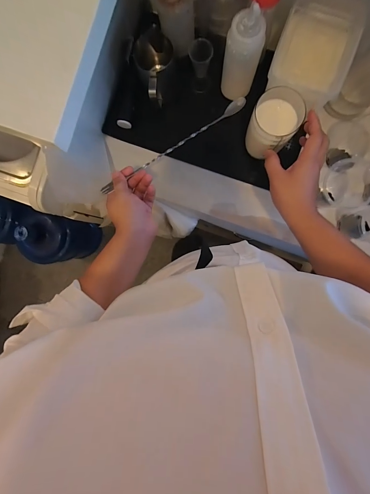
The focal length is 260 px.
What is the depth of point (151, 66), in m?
0.52
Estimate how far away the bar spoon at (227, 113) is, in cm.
49.7
